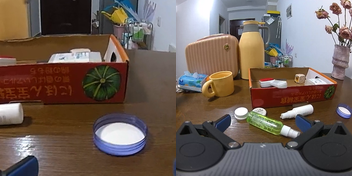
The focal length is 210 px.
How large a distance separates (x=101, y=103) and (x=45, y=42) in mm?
266

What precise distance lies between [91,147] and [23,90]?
0.150m

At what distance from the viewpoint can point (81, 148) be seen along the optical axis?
0.242 metres

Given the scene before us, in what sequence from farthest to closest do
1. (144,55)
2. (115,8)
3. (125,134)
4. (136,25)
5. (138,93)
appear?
(115,8) > (136,25) > (144,55) > (138,93) > (125,134)

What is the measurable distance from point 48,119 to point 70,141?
0.202ft

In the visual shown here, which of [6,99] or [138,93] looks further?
[138,93]

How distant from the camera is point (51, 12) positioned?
461.4cm

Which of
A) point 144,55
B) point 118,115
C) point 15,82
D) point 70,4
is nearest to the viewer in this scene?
point 118,115

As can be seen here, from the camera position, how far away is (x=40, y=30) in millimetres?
4835

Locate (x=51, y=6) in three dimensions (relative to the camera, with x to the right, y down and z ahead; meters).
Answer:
(-0.877, -1.912, 4.553)

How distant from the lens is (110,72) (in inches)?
12.28

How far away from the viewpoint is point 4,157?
0.226 meters

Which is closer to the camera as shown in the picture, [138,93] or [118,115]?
[118,115]

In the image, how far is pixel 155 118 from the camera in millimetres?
298

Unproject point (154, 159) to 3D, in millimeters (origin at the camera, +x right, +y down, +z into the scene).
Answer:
(76, 82, 221)

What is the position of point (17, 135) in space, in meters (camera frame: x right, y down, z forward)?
(-0.095, 0.062, 0.265)

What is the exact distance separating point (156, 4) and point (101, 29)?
133.3cm

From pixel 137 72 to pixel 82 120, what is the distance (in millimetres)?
230

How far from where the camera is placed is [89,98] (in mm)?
332

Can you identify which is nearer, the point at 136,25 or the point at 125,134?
the point at 125,134

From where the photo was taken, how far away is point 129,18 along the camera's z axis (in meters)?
2.325

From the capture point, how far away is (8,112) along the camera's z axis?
274 mm

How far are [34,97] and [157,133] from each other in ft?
0.647
